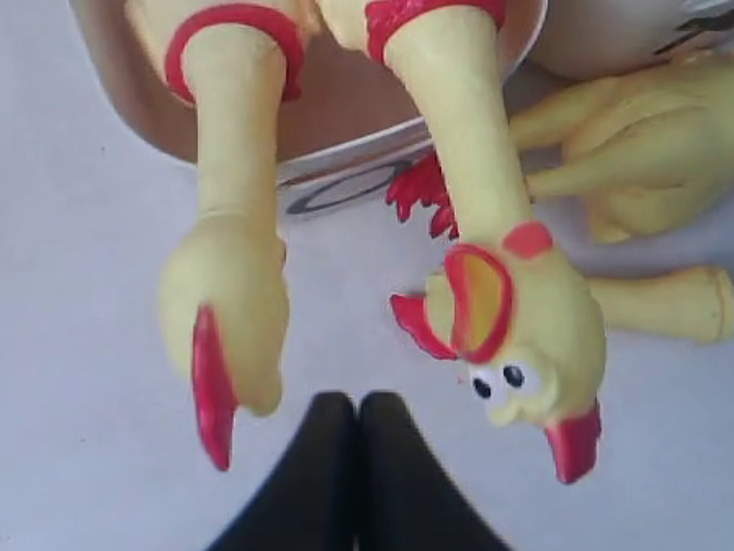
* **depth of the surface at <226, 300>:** 216 millimetres
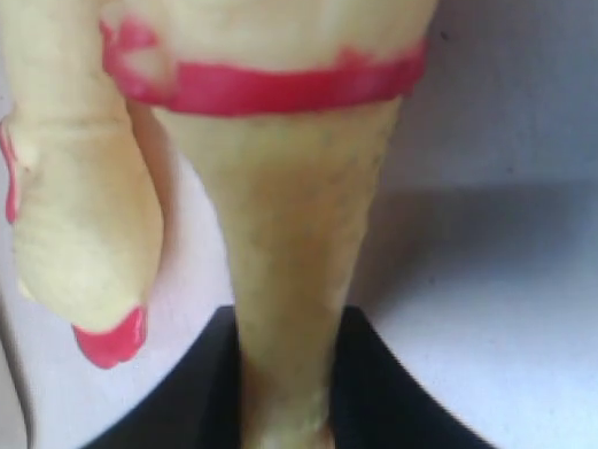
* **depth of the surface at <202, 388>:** 85 millimetres
